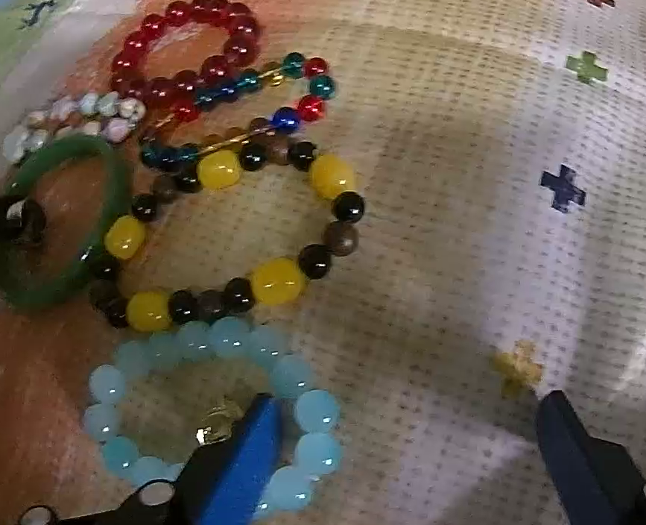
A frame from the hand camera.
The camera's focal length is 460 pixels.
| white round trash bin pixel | not in view |
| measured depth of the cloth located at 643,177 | 12.0 cm |
